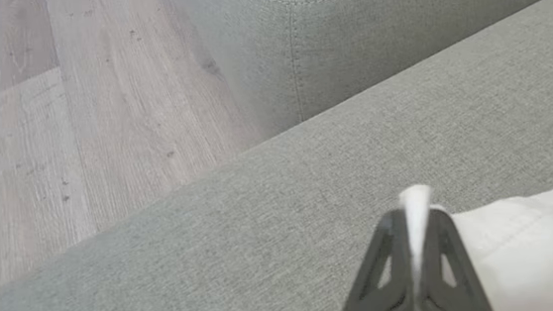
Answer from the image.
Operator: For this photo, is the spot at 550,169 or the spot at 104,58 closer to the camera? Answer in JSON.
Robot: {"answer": "spot at 550,169"}
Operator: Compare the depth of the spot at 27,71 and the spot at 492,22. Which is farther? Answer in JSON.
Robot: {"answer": "spot at 27,71"}
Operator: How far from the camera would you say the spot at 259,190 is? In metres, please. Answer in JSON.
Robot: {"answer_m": 0.250}
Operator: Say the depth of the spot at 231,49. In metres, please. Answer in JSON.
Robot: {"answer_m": 0.494}
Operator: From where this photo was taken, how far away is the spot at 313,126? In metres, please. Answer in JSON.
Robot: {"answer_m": 0.274}
